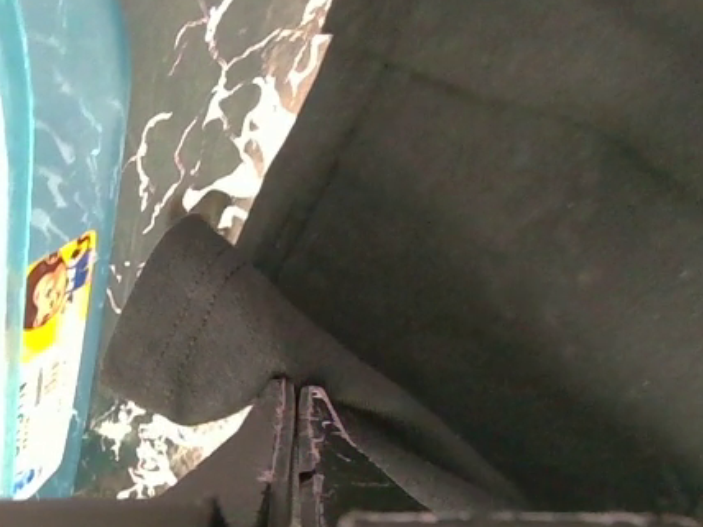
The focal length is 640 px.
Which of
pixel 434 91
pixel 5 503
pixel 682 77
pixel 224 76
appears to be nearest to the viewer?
pixel 5 503

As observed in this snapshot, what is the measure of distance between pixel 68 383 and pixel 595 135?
21.2cm

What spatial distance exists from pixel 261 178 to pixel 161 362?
90mm

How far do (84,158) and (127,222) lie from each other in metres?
0.03

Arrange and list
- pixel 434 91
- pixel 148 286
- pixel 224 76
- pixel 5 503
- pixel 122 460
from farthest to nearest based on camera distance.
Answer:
pixel 122 460, pixel 224 76, pixel 434 91, pixel 148 286, pixel 5 503

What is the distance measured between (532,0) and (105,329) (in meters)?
0.21

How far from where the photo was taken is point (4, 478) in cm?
21.3

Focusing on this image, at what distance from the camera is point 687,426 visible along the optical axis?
194 millimetres

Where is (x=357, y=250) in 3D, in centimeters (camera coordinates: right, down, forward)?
(0.2, -0.4, 21.5)

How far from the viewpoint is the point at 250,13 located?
205 mm

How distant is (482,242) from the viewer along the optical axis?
7.84 inches

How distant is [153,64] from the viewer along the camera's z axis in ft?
0.73

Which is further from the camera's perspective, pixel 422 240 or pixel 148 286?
pixel 422 240

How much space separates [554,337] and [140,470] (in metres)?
0.21

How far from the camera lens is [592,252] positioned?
189mm

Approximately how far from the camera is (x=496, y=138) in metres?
0.19

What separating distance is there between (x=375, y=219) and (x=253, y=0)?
7.7cm

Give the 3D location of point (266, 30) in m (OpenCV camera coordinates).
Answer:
(-0.027, -0.072, 0.205)

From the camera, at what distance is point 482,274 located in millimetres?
202

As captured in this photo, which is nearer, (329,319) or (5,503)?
(5,503)

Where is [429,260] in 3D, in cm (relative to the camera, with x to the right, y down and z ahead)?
(2.4, -0.1, 20.7)

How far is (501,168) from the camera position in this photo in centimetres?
19.1
